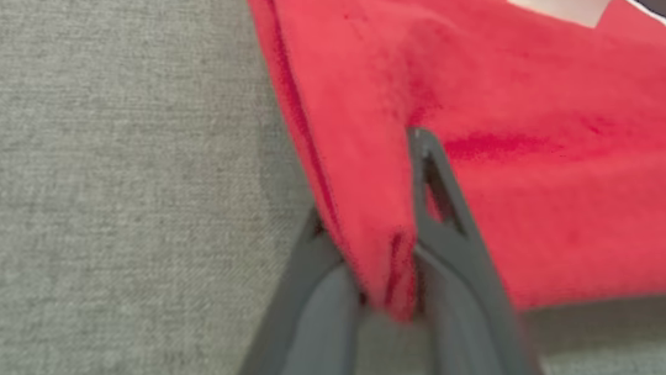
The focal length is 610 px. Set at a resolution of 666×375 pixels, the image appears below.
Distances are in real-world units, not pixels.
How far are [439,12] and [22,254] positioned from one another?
0.11 meters

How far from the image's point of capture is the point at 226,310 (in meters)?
0.13

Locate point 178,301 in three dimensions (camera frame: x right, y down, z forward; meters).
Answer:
(-0.032, 0.023, 0.131)

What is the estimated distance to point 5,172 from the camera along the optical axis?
0.14 metres

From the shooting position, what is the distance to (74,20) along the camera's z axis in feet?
0.57

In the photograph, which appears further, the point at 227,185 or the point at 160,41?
the point at 160,41

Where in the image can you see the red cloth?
(391, 271)

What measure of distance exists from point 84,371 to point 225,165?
5.4cm

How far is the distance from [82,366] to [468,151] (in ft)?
0.30

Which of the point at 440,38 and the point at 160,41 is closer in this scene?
the point at 440,38

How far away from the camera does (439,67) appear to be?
0.14m

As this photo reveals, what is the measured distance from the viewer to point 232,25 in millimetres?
181

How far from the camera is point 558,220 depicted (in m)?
0.13

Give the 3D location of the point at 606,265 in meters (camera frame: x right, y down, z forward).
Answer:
(0.060, 0.017, 0.130)

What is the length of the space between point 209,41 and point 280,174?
52mm

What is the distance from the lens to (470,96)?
0.14 metres

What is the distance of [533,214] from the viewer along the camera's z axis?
131 millimetres
